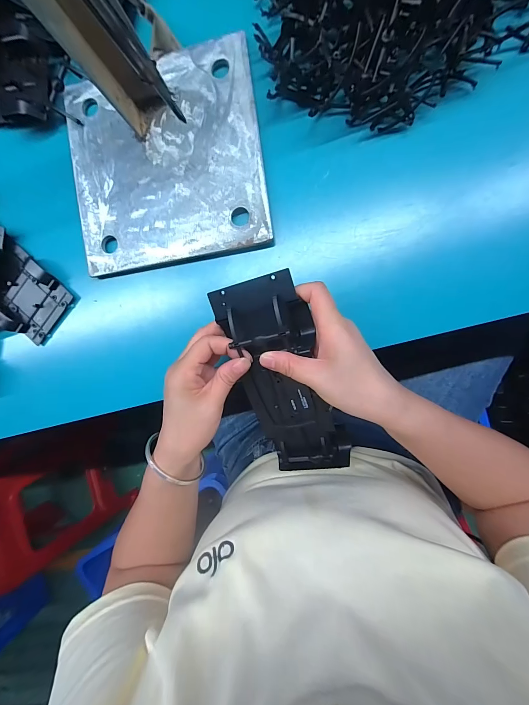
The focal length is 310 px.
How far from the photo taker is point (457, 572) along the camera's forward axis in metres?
0.18

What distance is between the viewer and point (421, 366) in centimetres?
45.7

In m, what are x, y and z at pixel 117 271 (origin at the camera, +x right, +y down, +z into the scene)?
(-0.150, -0.083, 0.313)

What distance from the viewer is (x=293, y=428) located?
0.928 feet

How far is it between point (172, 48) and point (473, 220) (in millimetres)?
533

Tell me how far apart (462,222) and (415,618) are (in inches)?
24.30

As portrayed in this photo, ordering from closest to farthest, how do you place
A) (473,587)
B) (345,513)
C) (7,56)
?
(473,587) → (345,513) → (7,56)

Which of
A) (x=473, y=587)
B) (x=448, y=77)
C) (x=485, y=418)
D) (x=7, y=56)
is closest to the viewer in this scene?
(x=473, y=587)

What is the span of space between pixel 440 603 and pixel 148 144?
1.416 ft

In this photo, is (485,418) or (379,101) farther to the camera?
(485,418)

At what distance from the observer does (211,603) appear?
198mm

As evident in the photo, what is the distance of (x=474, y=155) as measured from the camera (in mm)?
505

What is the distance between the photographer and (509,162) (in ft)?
1.57

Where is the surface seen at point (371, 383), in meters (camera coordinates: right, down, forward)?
(0.076, 0.022, 0.217)

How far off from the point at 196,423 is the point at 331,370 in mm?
112

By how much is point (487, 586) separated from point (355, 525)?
0.08 metres

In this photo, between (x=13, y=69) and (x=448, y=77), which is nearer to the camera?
(x=448, y=77)

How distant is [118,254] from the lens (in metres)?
0.31

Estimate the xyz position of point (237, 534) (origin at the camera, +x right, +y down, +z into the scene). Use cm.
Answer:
(-2.0, 13.6, 22.9)

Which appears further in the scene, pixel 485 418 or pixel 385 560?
pixel 485 418

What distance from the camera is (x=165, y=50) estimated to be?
0.961 feet

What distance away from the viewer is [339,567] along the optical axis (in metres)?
0.20

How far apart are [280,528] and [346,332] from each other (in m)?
0.15
